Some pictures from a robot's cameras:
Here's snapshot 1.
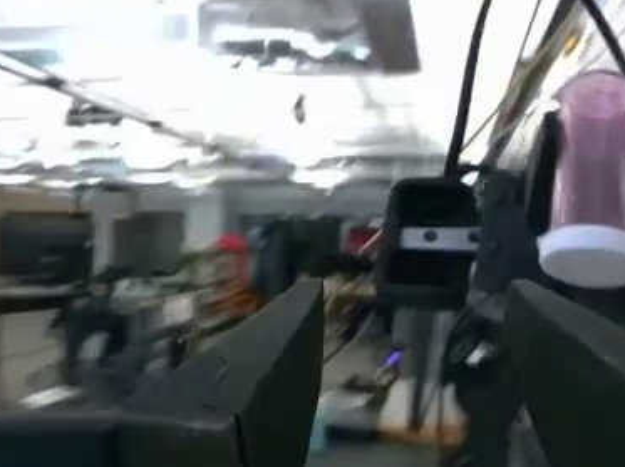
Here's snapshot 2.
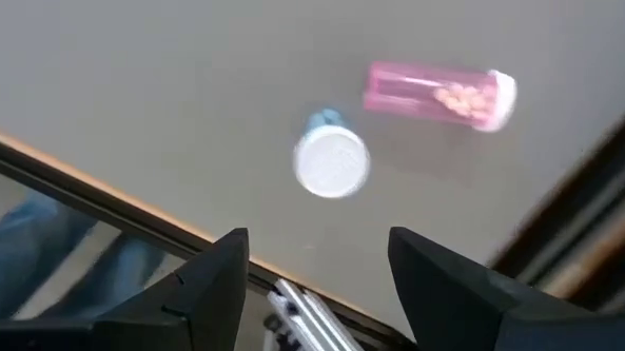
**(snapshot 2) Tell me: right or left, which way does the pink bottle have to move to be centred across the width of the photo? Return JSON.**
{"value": "left"}

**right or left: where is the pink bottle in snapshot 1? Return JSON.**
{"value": "right"}

